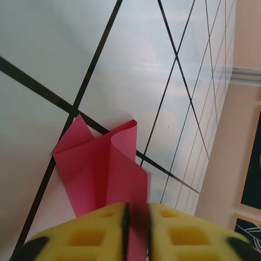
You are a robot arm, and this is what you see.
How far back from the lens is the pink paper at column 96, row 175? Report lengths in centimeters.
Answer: The camera is 11.8 centimeters from the pink paper at column 96, row 175.
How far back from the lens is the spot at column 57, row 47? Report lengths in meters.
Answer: Roughly 0.087 meters.
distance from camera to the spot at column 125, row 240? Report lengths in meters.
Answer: Depth: 0.076 meters.
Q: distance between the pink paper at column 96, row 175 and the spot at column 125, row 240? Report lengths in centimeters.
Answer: About 4.7 centimeters, straight-line.
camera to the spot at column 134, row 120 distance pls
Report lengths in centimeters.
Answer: Roughly 15.9 centimeters from the viewpoint.
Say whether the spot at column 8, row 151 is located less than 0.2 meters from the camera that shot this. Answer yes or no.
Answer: yes
